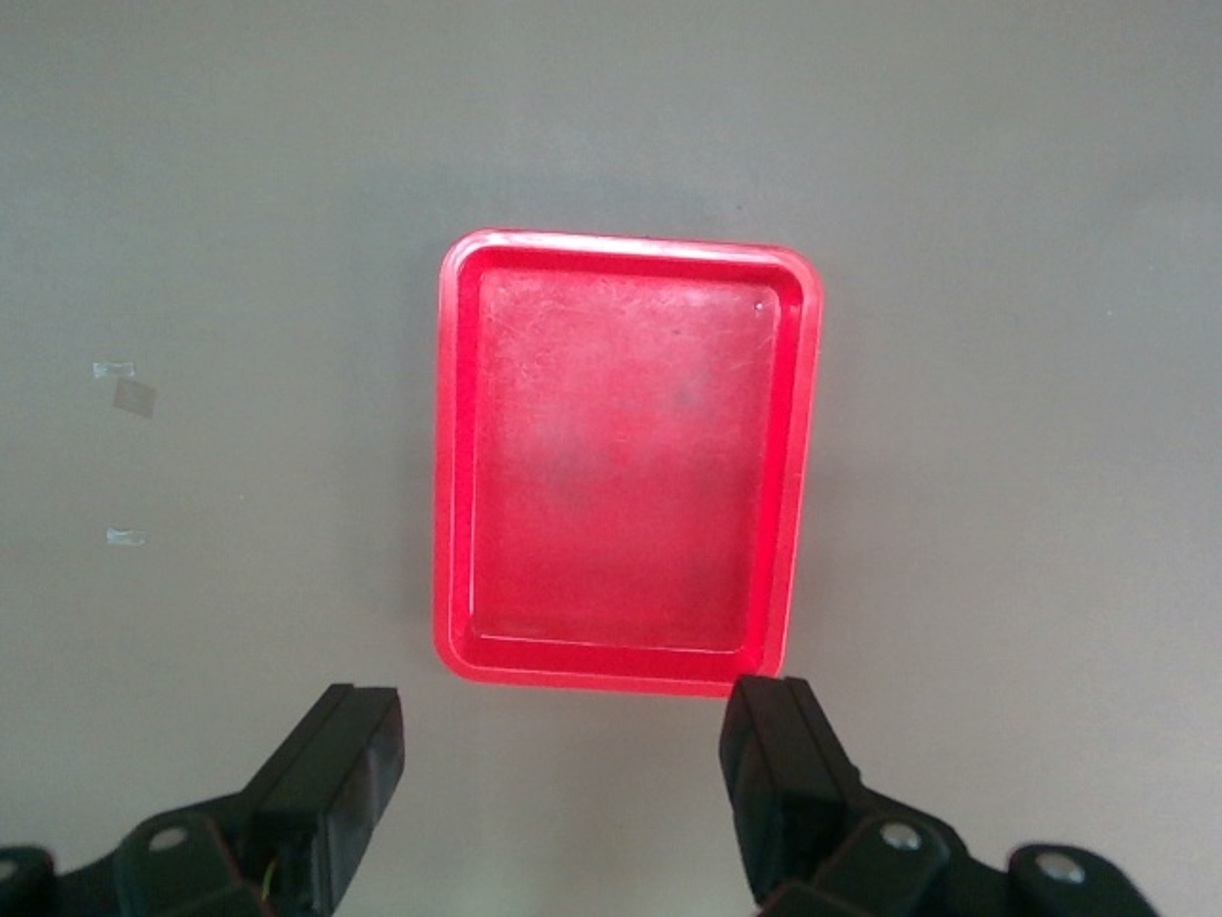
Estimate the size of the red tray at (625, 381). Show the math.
Actual size ≈ 33.0 cm
Edges: (605, 689), (633, 239)
Size in pixels = √((633 - 605)² + (689 - 239)²) = 451 px
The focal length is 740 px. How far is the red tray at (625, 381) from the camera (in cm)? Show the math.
Distance = focal length × actual size / size in pixels = 740 × 33.0 / 451 = 54.1 cm
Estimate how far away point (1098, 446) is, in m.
0.544
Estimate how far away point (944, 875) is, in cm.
11.0
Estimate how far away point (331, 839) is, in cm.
13.2
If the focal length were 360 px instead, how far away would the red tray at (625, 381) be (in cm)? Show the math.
Distance = focal length × actual size / size in pixels = 360 × 33.0 / 451 = 26.3 cm
